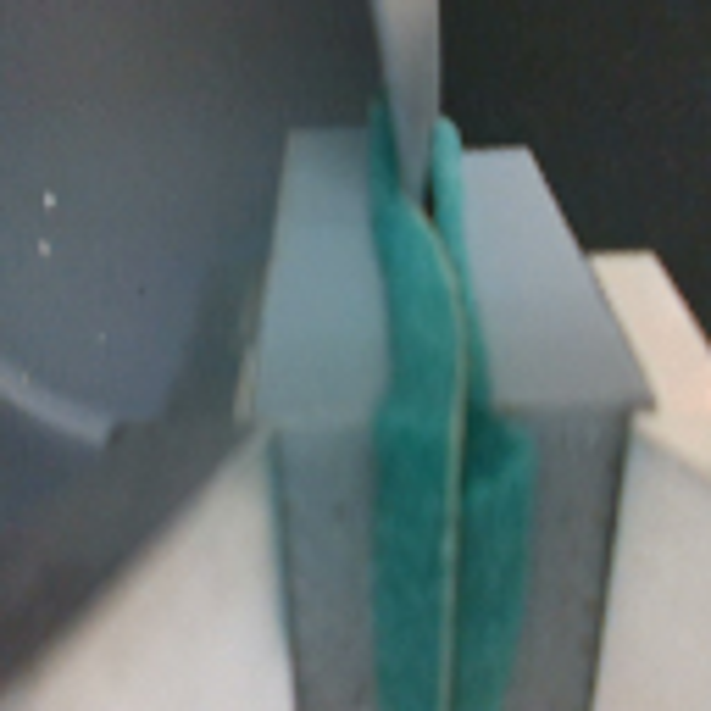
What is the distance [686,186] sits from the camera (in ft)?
0.79

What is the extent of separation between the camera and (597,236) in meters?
0.24

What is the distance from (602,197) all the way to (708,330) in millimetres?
60

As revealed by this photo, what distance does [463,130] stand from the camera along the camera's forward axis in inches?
9.12

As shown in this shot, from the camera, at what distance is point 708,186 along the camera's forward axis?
0.24 meters

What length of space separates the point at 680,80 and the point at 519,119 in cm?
5.4

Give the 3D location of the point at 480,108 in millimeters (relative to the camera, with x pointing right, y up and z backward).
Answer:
(42, 64, -229)

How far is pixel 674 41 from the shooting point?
8.85 inches

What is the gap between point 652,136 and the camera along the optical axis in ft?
0.77

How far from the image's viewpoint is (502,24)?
8.72 inches

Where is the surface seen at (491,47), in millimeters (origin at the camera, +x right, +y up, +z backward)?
(45, 77, -224)

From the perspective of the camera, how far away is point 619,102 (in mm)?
230

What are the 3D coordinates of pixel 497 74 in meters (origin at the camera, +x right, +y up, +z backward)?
(0.047, 0.072, -0.227)

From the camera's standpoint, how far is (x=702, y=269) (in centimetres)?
25.0

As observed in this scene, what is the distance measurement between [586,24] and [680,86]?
0.04 m
